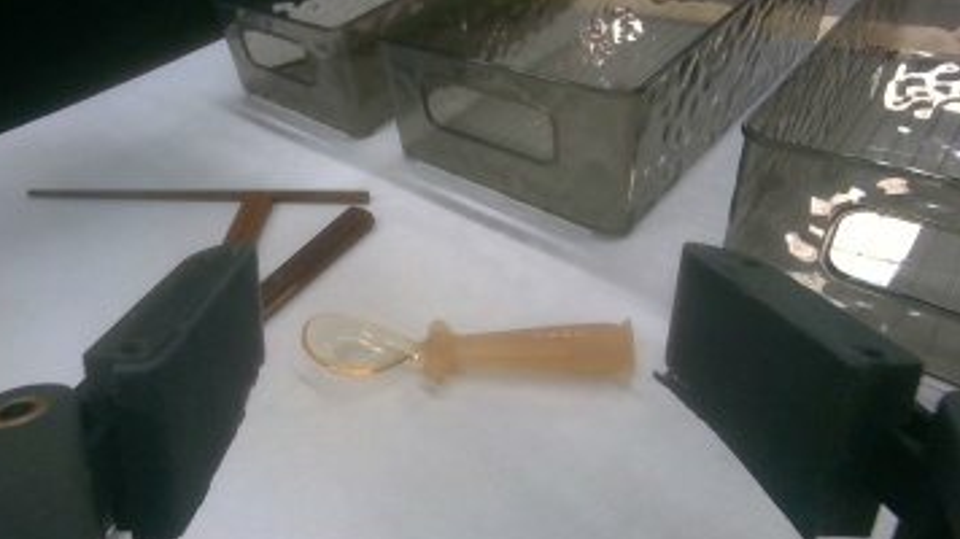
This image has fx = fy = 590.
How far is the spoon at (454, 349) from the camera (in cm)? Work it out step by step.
Physical size ≈ 13.5 cm
Edge pixels: (305, 345), (631, 354)
Apparent size = sqrt((631 - 305)^2 + (354 - 345)^2) = 326 px
Depth = focal length * physical size / apparent size = 590 * 13.5 / 326 = 24.4 cm
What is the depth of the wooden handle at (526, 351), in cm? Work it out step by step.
Physical size ≈ 7.9 cm
Edge pixels: (424, 353), (632, 350)
Apparent size = sqrt((632 - 424)^2 + (353 - 350)^2) = 208 px
Depth = focal length * physical size / apparent size = 590 * 7.9 / 208 = 22.4 cm
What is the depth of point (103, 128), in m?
0.468
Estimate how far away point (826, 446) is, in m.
0.068
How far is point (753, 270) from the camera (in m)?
0.087
